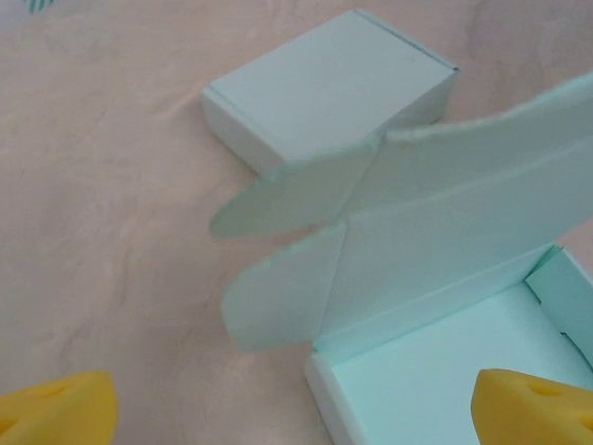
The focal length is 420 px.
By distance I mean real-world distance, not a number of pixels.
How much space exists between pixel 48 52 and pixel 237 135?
0.702 ft

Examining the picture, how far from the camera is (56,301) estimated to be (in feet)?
0.780

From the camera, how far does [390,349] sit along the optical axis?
230 mm

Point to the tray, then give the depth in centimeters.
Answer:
(456, 378), 22.3 centimeters

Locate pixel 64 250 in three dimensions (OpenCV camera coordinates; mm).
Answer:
(-145, 17, 256)

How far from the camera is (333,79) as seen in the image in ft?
0.959

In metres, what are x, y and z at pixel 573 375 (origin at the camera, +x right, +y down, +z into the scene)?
(0.151, 0.084, 0.225)

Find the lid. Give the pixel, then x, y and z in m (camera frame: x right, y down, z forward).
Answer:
[467, 208], at (0.054, -0.004, 0.132)

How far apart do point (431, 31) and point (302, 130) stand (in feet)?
0.727

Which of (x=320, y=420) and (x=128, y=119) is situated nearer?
(x=320, y=420)

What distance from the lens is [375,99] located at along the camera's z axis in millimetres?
282

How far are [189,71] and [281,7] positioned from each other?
0.412 ft

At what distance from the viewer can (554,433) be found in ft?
0.217

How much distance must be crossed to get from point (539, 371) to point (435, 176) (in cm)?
18.6

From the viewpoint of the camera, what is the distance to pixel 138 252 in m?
0.257

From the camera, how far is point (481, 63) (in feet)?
1.232

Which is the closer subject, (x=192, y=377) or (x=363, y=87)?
(x=192, y=377)

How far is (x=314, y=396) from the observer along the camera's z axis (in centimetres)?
21.5

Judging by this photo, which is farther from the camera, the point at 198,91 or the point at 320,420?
the point at 198,91
